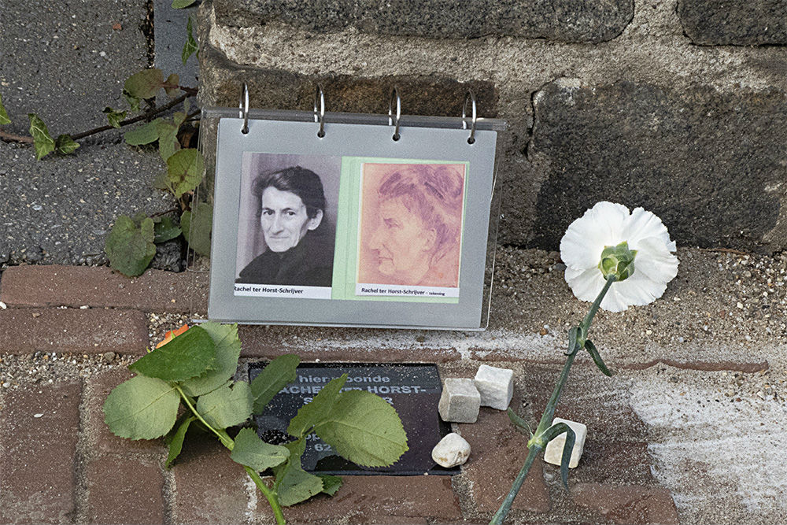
Question: Depth of the white carnation flower from the viewer?
Options: 0.643m | 0.176m | 1.230m | 0.336m
Answer: 0.643m

Question: How far does the camera sit from the black memorial plaque?
Options: 0.076m | 0.759m | 0.163m | 0.352m
Answer: 0.759m

Question: Along the viewing direction, how far away is the small white stone near 561,444?
Options: 2.596m | 0.365m | 0.702m | 1.350m
Answer: 0.702m

